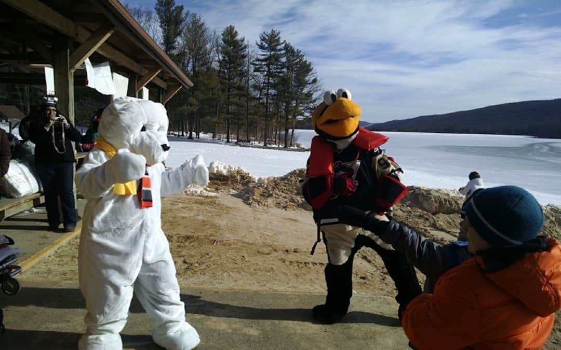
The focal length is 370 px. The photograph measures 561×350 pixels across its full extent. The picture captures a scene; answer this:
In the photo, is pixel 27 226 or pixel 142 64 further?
pixel 142 64

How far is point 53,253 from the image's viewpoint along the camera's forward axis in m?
4.22

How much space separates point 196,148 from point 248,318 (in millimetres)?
20151

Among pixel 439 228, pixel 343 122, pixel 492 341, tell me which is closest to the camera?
pixel 492 341

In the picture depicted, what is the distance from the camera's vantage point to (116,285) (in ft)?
6.81

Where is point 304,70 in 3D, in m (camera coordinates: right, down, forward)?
(2.30, -9.94, 35.47)

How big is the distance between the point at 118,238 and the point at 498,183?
1476 cm

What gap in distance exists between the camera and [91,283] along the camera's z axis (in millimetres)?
2074

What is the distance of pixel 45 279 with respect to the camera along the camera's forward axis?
3.30 m

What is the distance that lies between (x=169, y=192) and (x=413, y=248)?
5.13 feet

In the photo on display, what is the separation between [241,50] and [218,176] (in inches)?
1064

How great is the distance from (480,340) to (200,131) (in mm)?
42910

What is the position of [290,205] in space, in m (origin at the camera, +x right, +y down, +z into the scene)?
(0.23, 0.71, 8.83)

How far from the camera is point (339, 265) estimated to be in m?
2.78

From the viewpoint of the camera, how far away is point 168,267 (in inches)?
90.9

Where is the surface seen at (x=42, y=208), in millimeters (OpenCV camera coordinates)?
(-3867, 548, 6047)

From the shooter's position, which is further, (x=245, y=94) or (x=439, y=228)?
(x=245, y=94)

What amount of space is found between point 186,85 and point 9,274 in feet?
29.8

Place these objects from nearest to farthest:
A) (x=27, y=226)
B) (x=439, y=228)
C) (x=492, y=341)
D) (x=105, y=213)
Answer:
(x=492, y=341), (x=105, y=213), (x=27, y=226), (x=439, y=228)

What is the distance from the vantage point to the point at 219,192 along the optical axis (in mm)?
9641

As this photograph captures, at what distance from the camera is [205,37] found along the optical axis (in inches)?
1390

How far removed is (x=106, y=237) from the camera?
2.07m
